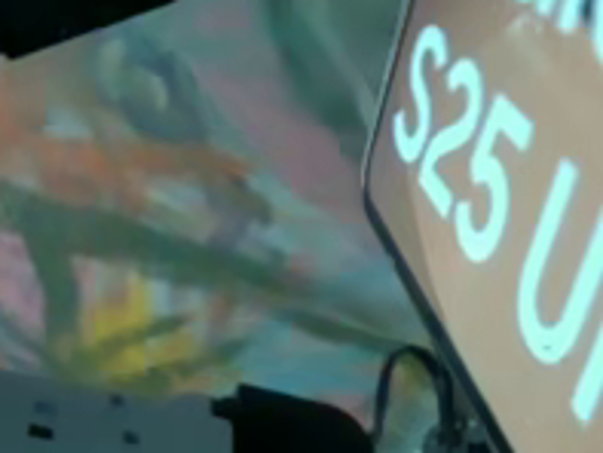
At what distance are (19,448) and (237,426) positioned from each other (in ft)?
0.25

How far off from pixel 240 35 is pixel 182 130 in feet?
0.46

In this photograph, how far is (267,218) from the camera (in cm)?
113.4

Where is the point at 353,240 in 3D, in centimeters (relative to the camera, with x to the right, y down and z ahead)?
(6.3, 1.7, 114.5)

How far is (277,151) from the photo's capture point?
1.06 m

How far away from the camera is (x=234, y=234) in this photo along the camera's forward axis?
3.805ft

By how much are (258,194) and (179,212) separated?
0.09m

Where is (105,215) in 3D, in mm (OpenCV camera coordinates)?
(-208, -10, 1149)

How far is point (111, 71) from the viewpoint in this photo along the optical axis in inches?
39.39

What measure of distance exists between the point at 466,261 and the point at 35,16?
0.477 ft

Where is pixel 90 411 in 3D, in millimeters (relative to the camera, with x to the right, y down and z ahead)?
(-70, 64, 353)

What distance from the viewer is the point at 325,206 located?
43.82 inches

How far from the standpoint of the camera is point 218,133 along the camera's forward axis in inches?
41.26

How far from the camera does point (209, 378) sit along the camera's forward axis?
1.34 m

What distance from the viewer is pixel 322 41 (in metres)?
0.95

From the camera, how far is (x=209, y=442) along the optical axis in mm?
364
